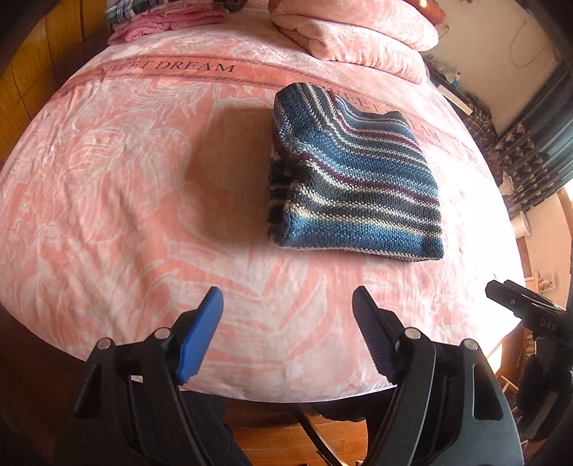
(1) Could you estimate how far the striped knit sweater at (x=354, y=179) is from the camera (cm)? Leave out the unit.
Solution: 24.2
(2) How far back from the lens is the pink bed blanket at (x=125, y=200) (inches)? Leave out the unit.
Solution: 8.5
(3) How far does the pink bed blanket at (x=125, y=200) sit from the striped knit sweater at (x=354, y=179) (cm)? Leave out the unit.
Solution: 28.1
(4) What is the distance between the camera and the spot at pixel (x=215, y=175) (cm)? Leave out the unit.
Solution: 26.0
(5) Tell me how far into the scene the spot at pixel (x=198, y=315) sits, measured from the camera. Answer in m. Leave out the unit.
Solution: 0.087
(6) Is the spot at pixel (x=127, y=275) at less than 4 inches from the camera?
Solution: No.
